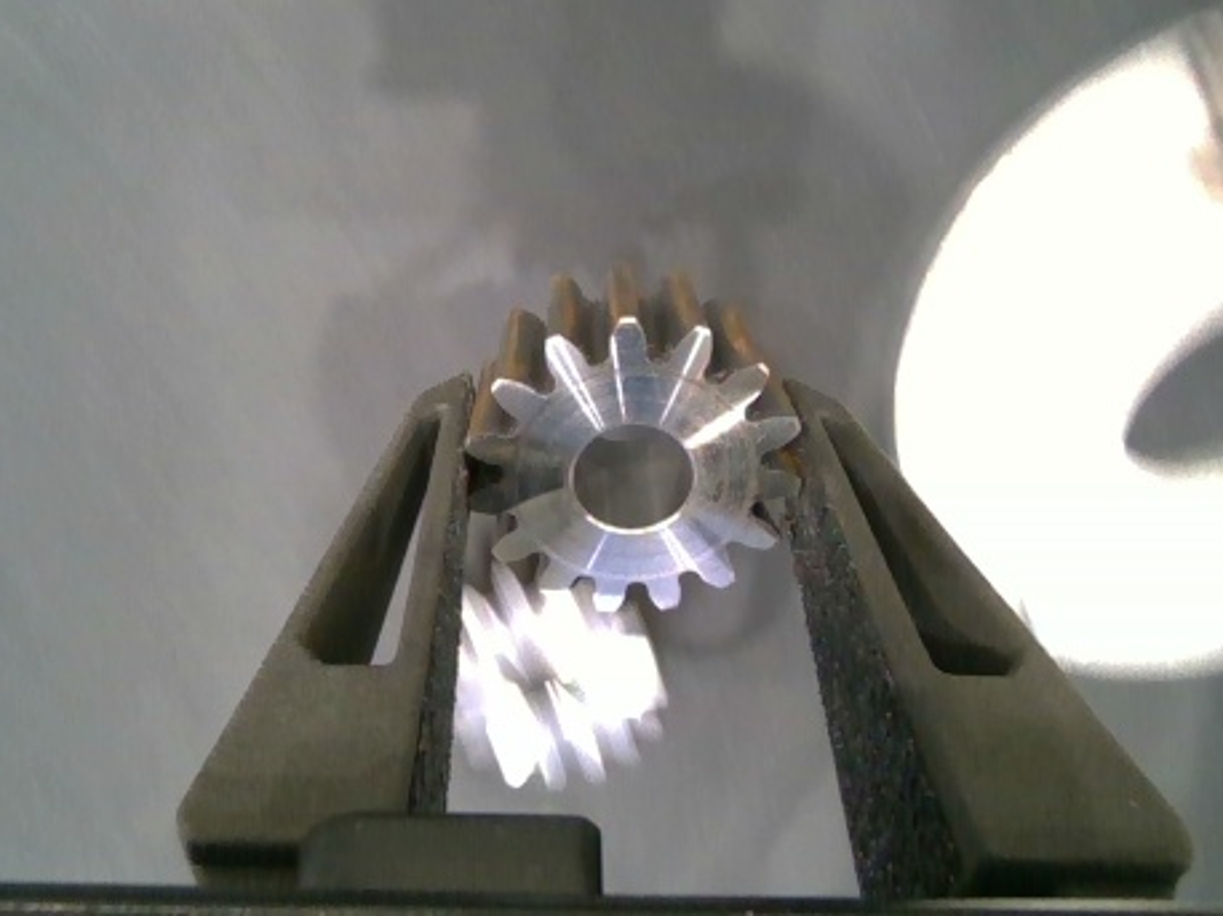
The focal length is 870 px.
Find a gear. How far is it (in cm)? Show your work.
Location: (636, 468)
Endpoints: (643, 334), (647, 591)
Size in pixels = √((647 − 643)² + (591 − 334)²) = 257 px
Actual size ≈ 3.4 cm
Depth = focal length × actual size ÷ size in pixels = 870 × 3.4 ÷ 257 = 11.5 cm
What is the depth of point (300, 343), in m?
0.182
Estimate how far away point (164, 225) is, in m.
0.170
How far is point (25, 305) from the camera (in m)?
0.177
